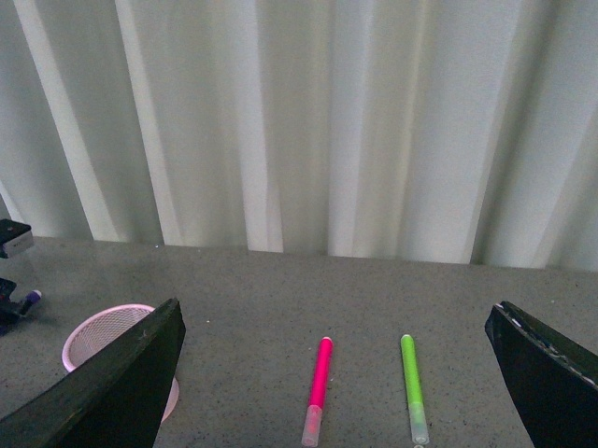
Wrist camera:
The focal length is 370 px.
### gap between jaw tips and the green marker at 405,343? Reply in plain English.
Straight-line range from the fingertips to the green marker at 405,343: 396 millimeters.

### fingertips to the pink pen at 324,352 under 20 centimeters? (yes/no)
No.

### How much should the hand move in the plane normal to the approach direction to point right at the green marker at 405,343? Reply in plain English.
The alignment correction needed for the green marker at 405,343 in the end effector's frame is 123 millimeters right and 281 millimeters down.

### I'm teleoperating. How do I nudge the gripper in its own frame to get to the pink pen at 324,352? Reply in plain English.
In the end effector's own frame, reaching the pink pen at 324,352 takes a move of 22 millimeters right, 284 millimeters down and 237 millimeters forward.

